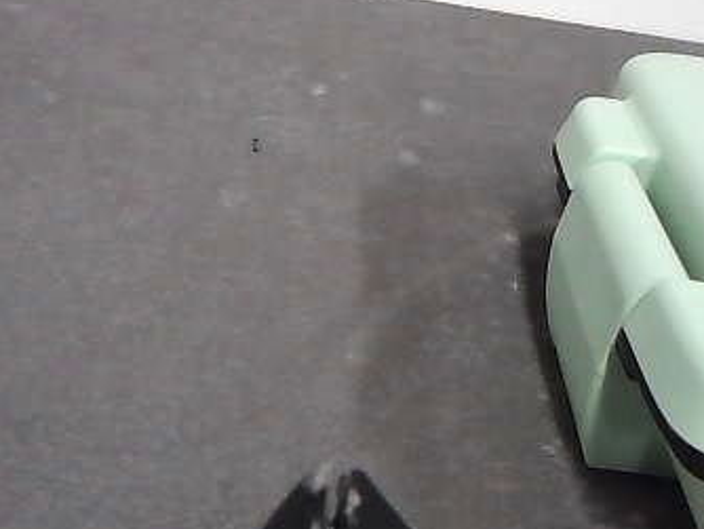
the grey table at column 22, row 296 distance to camera:
33.3 cm
viewer distance to the point at column 178, row 148:
44.5 cm
the point at column 563, row 192 depth estimate:
34.5 cm
depth reading for the point at column 148, row 407:
29.6 cm
the grey table at column 22, row 296 / the point at column 178, row 148 distance:
13.4 cm
nearer of the point at column 384, row 479 and the point at column 235, row 121:
The point at column 384, row 479
camera depth of the point at column 346, row 178:
44.8 cm
